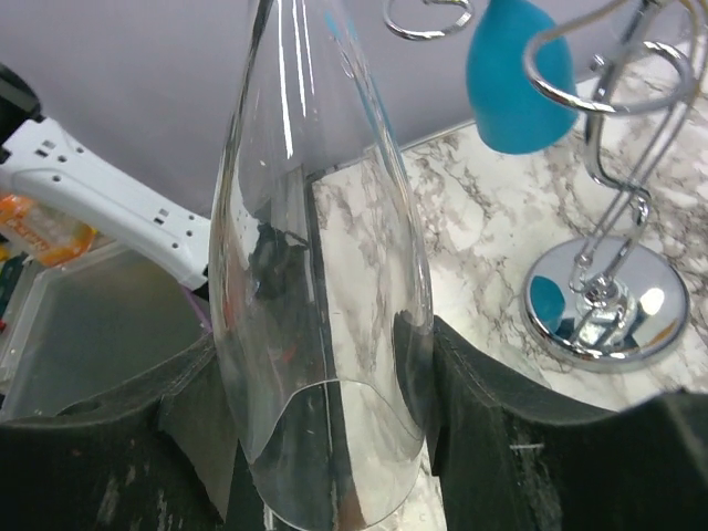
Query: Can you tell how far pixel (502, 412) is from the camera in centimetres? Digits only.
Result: 7.4
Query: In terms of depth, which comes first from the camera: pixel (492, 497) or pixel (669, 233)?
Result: pixel (492, 497)
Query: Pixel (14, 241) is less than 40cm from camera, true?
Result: Nope
